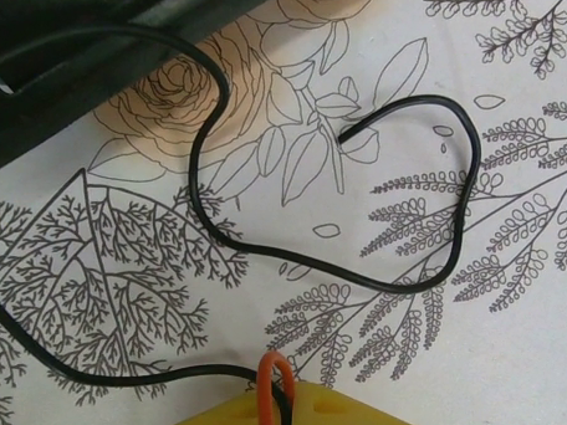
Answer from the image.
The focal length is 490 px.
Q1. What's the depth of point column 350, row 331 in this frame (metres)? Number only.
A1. 0.099

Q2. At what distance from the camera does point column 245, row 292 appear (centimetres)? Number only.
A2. 9.8

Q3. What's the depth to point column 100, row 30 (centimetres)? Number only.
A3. 7.0

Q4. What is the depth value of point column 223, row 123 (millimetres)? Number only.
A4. 104

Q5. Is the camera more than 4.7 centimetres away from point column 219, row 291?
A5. Yes

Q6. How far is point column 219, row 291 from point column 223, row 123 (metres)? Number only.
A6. 0.036

